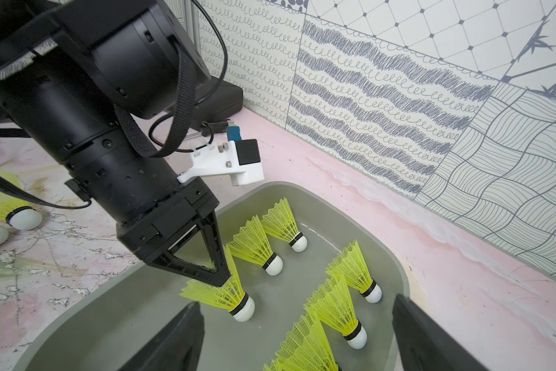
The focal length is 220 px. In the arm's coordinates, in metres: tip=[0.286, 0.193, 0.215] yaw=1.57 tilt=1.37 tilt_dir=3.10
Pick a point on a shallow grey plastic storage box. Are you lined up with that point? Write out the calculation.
Shallow grey plastic storage box: pixel (89, 341)
Spot straight below the gripper: below the image
Gap right in the image ≈ -0.165 m
Gap up in the image ≈ 0.032 m
Image right, in the arm's axes = (cos(yaw), sin(yaw)) = (cos(1.57), sin(1.57)) = (0.001, 1.000)
Image up, in the arm's axes = (-sin(yaw), cos(yaw)) = (-1.000, 0.001)
Move = gap right * image right + gap up * image up = -0.165 * (0.001, 1.000) + 0.032 * (-1.000, 0.001) = (-0.032, -0.165) m
Target = tip + move = (0.286, 0.193) + (-0.032, -0.165) = (0.254, 0.028) m
Distance to move = sqrt((-0.032)^2 + (-0.165)^2) = 0.168 m
Lined up (within 0.02 m)? 0.168 >= 0.02, so no
